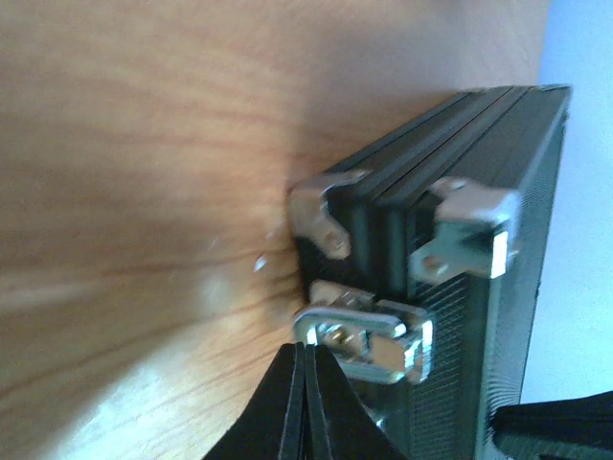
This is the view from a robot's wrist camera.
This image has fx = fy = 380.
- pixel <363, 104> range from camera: 15.2 cm
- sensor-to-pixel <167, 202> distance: 8.5 cm
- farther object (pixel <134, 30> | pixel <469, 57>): pixel <469, 57>
